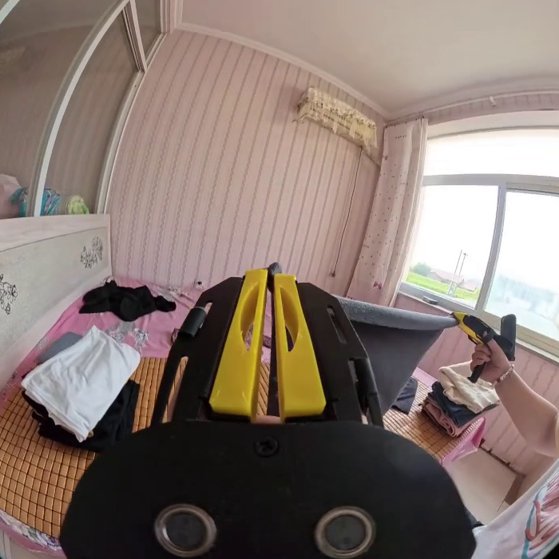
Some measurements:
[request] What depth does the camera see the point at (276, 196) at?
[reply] Seen from the camera, the point at (276, 196) lies at a depth of 2.44m.
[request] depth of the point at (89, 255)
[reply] From the lens, the point at (89, 255) is about 1.44m away.
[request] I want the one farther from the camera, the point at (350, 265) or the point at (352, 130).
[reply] Checking the point at (350, 265) against the point at (352, 130), the farther from the camera turns out to be the point at (350, 265).
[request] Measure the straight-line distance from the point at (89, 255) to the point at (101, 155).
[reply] The actual distance between the point at (89, 255) and the point at (101, 155) is close to 1.07m.
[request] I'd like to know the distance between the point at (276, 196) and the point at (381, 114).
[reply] The direct distance between the point at (276, 196) and the point at (381, 114) works out to 2.11m.
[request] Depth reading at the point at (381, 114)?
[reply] In camera coordinates, the point at (381, 114) has a depth of 2.54m.
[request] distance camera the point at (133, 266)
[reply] The distance between the lens and the point at (133, 266) is 2.07m.
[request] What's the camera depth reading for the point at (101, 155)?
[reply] The photo places the point at (101, 155) at a depth of 1.58m.
